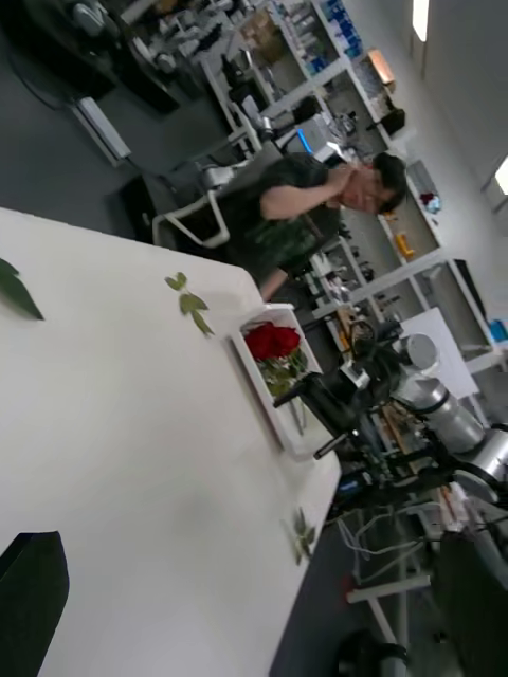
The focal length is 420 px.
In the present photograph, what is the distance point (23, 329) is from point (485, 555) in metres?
0.503

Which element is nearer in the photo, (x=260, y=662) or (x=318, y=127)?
(x=260, y=662)

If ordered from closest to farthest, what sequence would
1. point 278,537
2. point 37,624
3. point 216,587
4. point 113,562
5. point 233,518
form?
point 37,624 < point 113,562 < point 216,587 < point 233,518 < point 278,537

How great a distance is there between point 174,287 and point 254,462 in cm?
39.3

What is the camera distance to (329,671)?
212.3cm

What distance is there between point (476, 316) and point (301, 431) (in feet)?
16.561

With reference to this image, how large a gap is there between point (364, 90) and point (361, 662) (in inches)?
243.46

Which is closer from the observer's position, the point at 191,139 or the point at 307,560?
the point at 307,560

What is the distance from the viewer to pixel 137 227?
2399mm

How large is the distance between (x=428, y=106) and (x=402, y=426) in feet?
14.930

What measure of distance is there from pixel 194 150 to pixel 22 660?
461.2 cm

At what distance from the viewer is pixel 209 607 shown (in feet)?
1.770

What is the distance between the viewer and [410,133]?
5.556 meters

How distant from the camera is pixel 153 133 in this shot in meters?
3.414

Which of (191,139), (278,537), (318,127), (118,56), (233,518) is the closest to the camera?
(233,518)

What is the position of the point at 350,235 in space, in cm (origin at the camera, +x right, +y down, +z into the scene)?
(137.9, -144.2, 576.8)

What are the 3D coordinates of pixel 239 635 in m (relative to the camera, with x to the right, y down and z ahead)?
(-0.017, 0.412, 0.569)

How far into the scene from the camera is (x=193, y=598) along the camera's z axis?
523mm

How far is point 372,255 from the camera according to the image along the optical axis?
18.651ft

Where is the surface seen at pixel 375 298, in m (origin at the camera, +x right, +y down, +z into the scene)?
(1.690, -0.549, 5.683)

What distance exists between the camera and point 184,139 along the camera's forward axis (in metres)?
4.136

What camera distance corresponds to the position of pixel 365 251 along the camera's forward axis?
18.732 feet

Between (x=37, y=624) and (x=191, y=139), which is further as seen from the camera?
(x=191, y=139)
